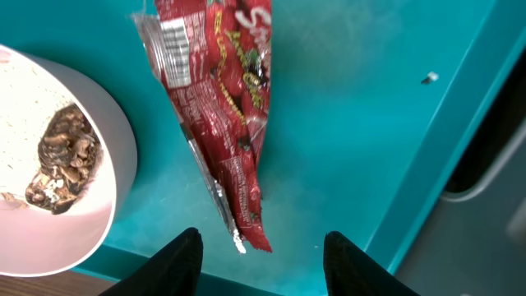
Does the small pink bowl at pixel (50,242) lie left or right of the jaws?

Relative to the gripper, the small pink bowl at pixel (50,242) is on the left.

What is the remaining forward travel for the fingers to reach the small pink bowl at pixel (50,242)?

Projected onto the approach axis, the distance from the fingertips to the small pink bowl at pixel (50,242) comes to 1.7 inches.

